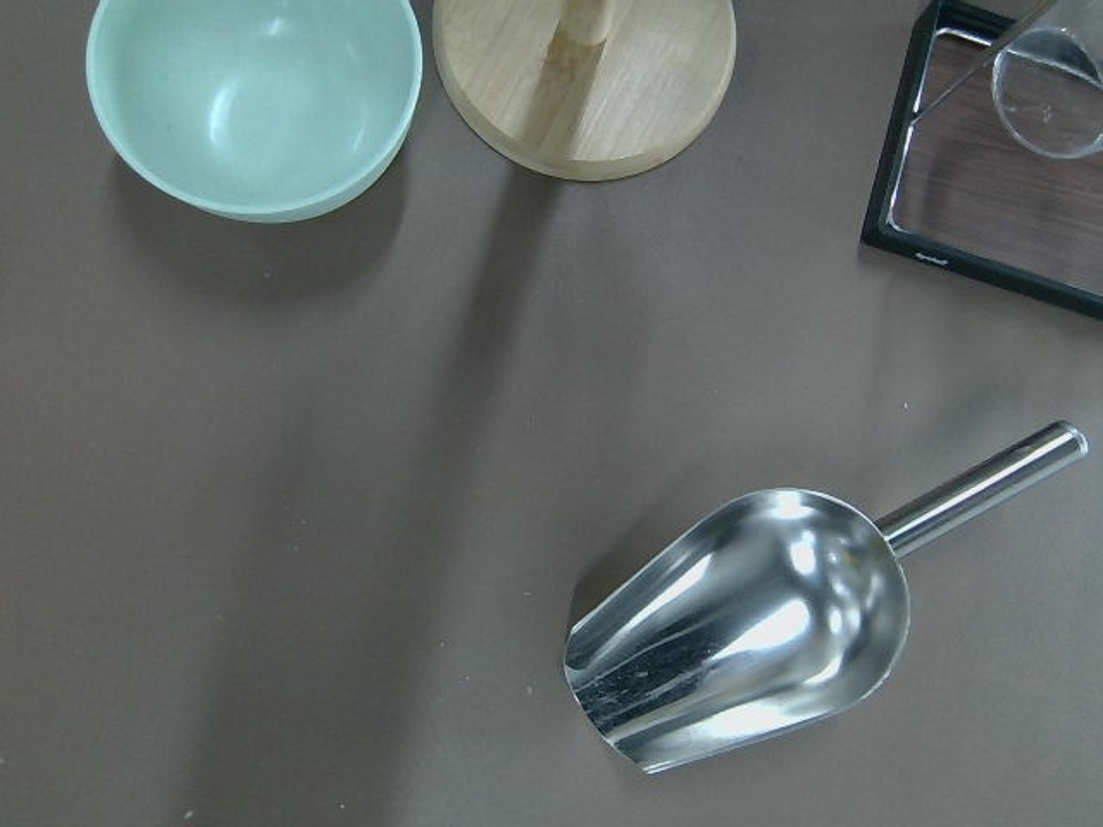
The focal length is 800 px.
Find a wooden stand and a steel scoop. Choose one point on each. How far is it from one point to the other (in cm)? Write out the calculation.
Wooden stand: pixel (583, 78), depth ~ 39.1 cm
Steel scoop: pixel (759, 629), depth ~ 34.3 cm
Gap in the image plane ~ 26.8 cm
Depth gap = 39.1 - 34.3 = 4.8 cm
Straight-line distance = sqrt(gap in the image plane**2 + depth gap**2) = sqrt(26.8**2 + 4.8**2) = 27.2 cm
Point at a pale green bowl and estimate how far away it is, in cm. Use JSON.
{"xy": [255, 100], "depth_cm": 37.6}
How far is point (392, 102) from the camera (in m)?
0.36
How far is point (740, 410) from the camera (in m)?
0.38
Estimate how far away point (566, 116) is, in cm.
38.7
